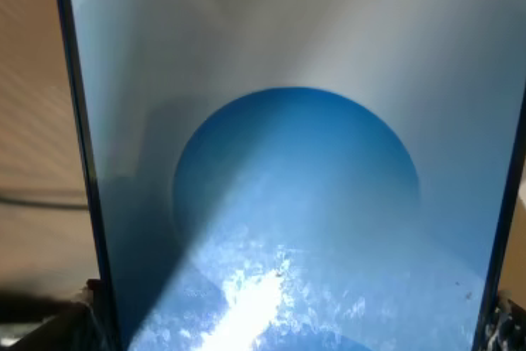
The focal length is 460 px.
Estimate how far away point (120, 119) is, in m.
0.08
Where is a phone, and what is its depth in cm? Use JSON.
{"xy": [307, 41], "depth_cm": 7.4}
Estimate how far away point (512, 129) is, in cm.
7.7
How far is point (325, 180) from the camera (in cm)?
8.2
